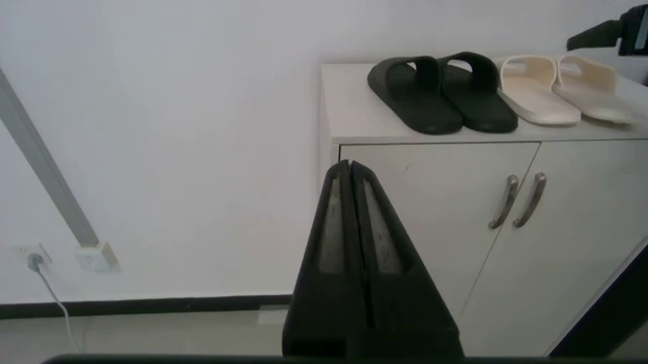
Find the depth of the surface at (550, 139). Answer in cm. Around 39.5 centimetres.
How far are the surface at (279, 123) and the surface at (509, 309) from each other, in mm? Roughly 576 millimetres.
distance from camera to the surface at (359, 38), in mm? About 591 millimetres from the camera.
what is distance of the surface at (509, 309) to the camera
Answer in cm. The depth is 62.8 centimetres.
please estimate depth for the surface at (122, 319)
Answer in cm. Close to 97.2 centimetres.
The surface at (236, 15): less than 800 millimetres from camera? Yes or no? Yes.
